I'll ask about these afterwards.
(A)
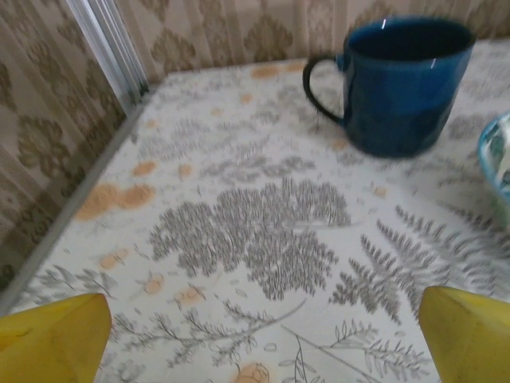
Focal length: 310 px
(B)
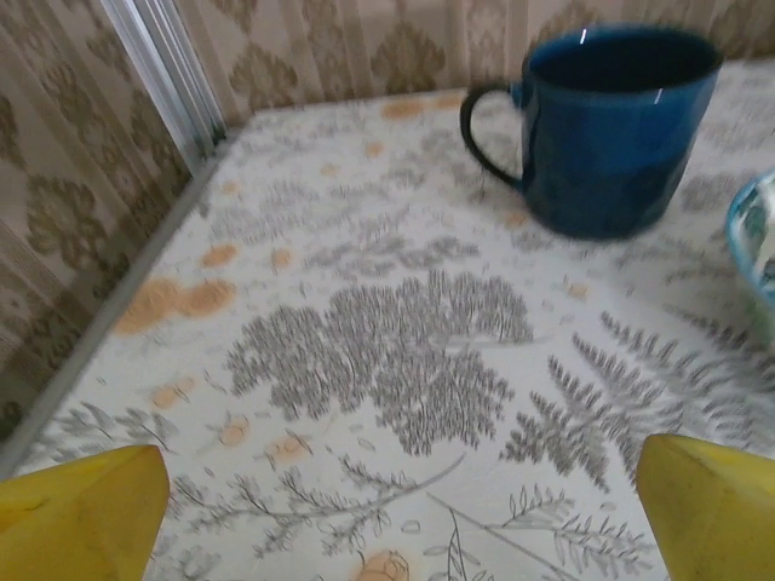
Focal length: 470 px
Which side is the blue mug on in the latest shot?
right
